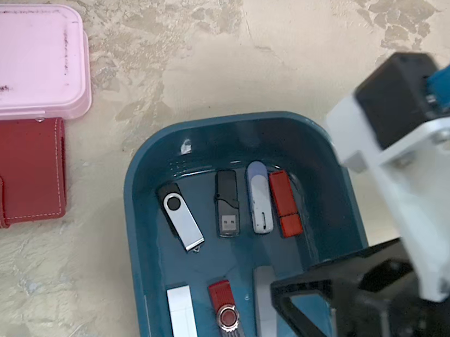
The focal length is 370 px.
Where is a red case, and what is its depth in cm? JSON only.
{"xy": [8, 154], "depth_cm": 28.0}
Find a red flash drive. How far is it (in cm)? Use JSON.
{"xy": [278, 177], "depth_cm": 32.4}
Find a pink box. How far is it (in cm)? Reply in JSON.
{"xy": [1, 63], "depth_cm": 28.3}
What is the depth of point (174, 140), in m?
0.264
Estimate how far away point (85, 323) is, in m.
0.279
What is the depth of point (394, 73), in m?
0.144
